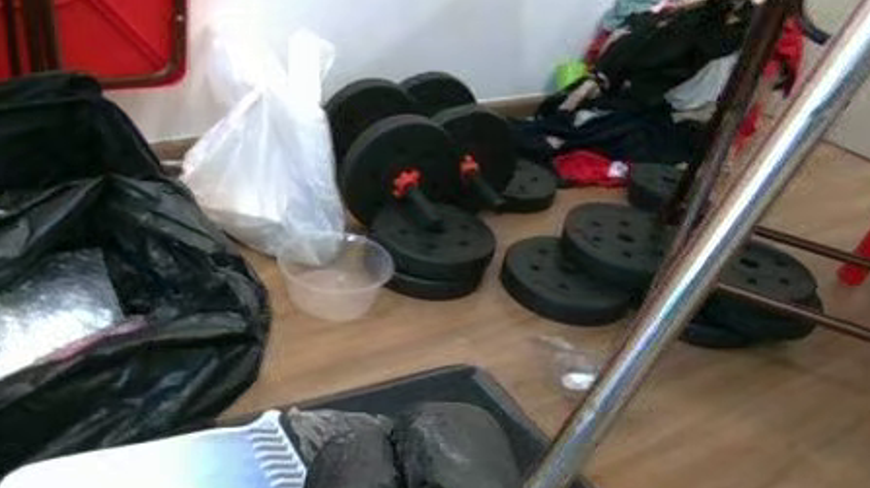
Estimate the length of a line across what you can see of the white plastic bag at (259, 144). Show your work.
True span ~ 33.7 cm
Edge pixels: (252, 34), (267, 251)
Apparent span = sqrt((267 - 252)**2 + (251 - 34)**2) = 218 px
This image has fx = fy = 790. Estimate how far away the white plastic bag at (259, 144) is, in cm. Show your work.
Distance = focal length * true span / apparent span = 790 * 33.7 / 218 = 122.1 cm
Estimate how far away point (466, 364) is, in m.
1.083
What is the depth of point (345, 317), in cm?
112.7
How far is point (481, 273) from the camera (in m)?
1.221
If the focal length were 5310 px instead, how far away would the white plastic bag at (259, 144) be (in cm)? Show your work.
Distance = focal length * true span / apparent span = 5310 * 33.7 / 218 = 820.9 cm
